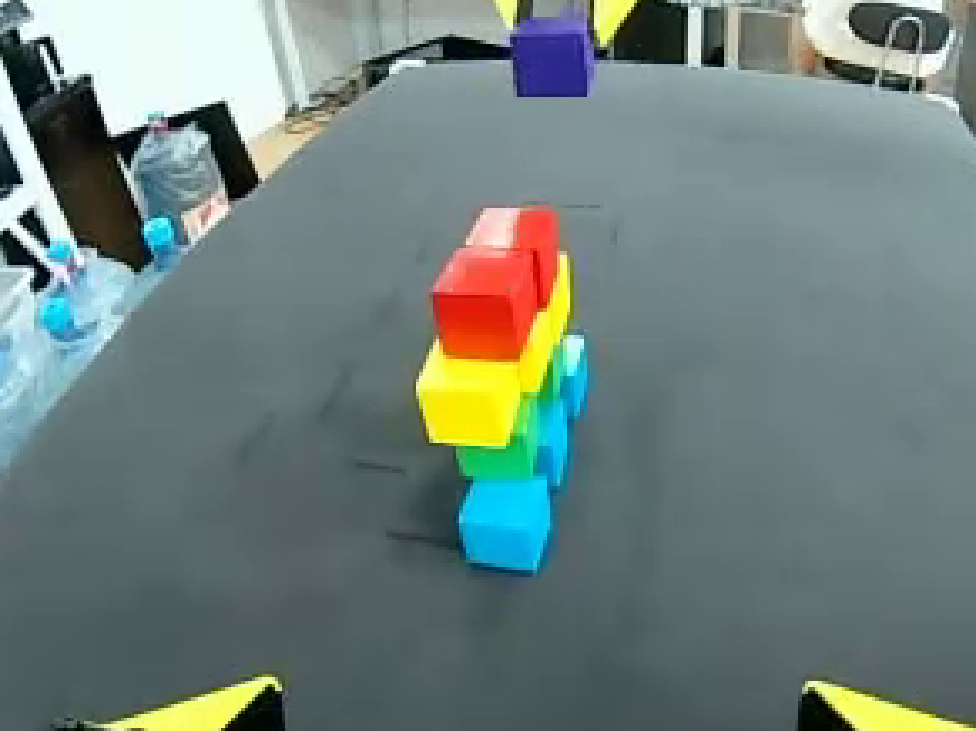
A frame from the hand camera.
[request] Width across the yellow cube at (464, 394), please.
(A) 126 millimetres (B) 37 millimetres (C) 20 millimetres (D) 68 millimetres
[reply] (B) 37 millimetres
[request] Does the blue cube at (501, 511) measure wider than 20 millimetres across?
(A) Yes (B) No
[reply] (A) Yes
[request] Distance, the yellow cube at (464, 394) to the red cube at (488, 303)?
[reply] 34 millimetres
